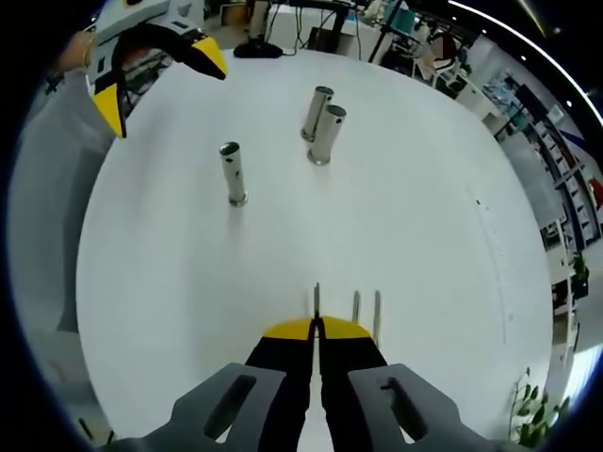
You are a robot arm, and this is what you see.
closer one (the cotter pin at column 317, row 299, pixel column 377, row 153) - The cotter pin at column 317, row 299
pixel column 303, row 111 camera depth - 24 cm
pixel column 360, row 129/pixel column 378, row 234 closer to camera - Pixel column 378, row 234
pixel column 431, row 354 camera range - 15 cm
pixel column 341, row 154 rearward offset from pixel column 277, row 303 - 7 cm
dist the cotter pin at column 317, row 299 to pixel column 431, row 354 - 14 cm
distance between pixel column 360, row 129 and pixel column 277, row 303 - 24 cm
